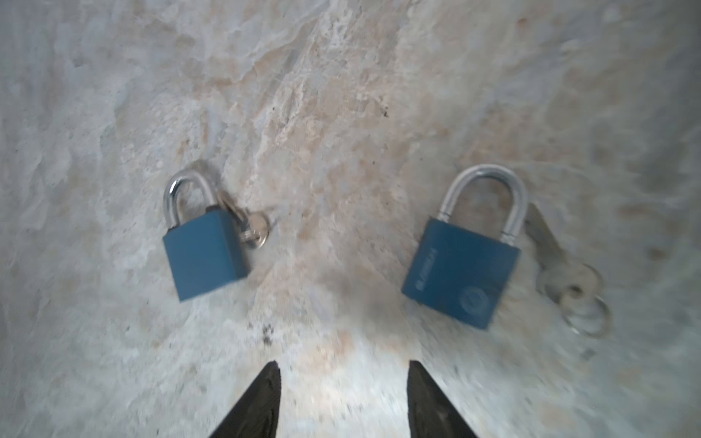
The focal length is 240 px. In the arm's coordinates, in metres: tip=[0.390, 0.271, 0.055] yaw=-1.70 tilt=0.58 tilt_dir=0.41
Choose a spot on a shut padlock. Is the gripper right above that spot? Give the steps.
Shut padlock: at (205, 254)
Where the gripper would land: (357, 340)
Error right in the picture ≈ -0.082 m
Error up in the picture ≈ 0.042 m
Picture right, in the arm's axes = (cos(yaw), sin(yaw)) = (cos(-1.70), sin(-1.70)) = (-0.129, -0.992)
Picture up, in the arm's axes = (-sin(yaw), cos(yaw)) = (0.992, -0.129)
Move = error right × picture right + error up × picture up = -0.082 × (-0.129, -0.992) + 0.042 × (0.992, -0.129) = (0.052, 0.076) m
New position = tip + move = (0.390, 0.271) + (0.052, 0.076) = (0.442, 0.347) m
Length of the move = √(0.052² + 0.076²) = 0.092 m
Lined up (within 0.02 m)? 0.092 ≥ 0.02, so no
